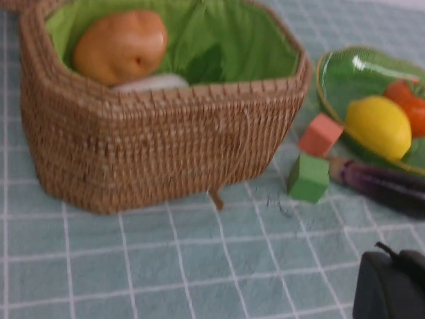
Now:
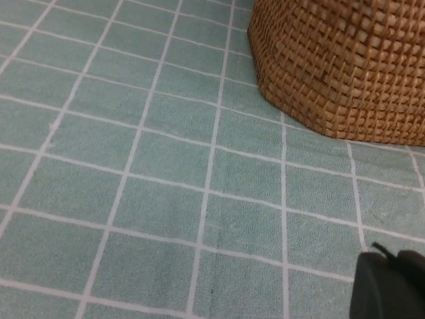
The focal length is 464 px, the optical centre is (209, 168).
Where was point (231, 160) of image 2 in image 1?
[24, 268]
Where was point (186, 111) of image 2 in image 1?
out of view
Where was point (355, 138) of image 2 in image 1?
[125, 209]
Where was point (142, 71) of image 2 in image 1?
out of view
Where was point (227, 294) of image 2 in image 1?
out of view
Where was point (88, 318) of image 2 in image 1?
out of view
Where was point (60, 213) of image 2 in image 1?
out of view
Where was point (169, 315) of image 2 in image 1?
out of view
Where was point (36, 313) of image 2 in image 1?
out of view
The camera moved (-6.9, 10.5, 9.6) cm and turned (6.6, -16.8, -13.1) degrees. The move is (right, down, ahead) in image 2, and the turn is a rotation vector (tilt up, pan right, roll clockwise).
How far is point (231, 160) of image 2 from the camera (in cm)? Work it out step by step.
Same point in image 1: (24, 268)
Lens distortion: small
With the camera's turn undone = (24, 268) rotated by (-6.6, 16.8, 13.1) degrees = (143, 288)
Parallax in y = 288 - 160 = 128 px
Pixels from centre = 288 - 168 = 120 px
Depth = (focal length * move down - pixels from centre * move ahead) / parallax = (464 * 10.5 - 120 * 9.6) / 128 = (4872 - 1152) / 128 = 3720 / 128 = 29.1 cm
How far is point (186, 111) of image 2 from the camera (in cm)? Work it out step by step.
Same point in image 1: out of view, so can't triangulate
Estimated depth: about 31.8 cm
